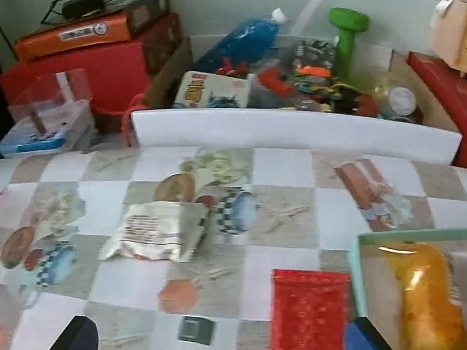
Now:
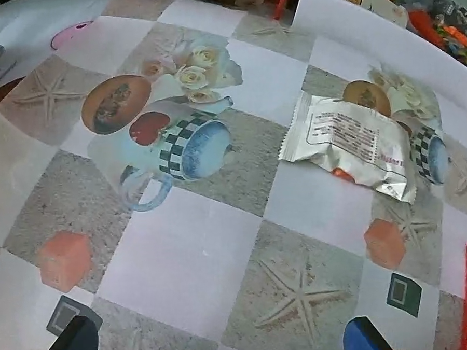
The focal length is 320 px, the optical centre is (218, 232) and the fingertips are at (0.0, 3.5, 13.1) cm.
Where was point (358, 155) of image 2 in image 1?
[142, 241]
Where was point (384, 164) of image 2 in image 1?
[163, 240]
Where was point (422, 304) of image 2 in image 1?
[216, 335]
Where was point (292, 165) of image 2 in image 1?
[107, 261]
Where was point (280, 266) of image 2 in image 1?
[98, 327]
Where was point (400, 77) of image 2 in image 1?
[214, 153]
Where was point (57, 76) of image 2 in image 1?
out of view
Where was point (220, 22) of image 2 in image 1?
[75, 170]
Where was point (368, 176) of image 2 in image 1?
[153, 253]
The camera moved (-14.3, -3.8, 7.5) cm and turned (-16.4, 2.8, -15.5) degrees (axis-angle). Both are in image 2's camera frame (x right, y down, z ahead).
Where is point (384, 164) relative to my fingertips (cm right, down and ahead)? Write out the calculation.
Same point in image 1: (163, 240)
Lens distortion: too large to triangulate
Estimated depth ≈ 16.5 cm
Right of the camera ≈ 9.6 cm
Down from the camera ≈ -4.0 cm
From the fingertips = (right, down, depth) - fingertips = (9.6, -4.0, 16.5) - (0.0, 3.5, 13.1) = (9.6, -7.5, 3.4) cm
Is that point where the fingertips would close? no
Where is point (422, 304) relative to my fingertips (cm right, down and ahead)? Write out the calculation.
Same point in image 1: (216, 335)
Lens distortion: too large to triangulate
Estimated depth ≈ 15.7 cm
Right of the camera ≈ 12.0 cm
Down from the camera ≈ 4.3 cm
From the fingertips = (right, down, depth) - fingertips = (12.0, 4.3, 15.7) - (0.0, 3.5, 13.1) = (12.0, 0.8, 2.6) cm
Is that point where the fingertips would close? no
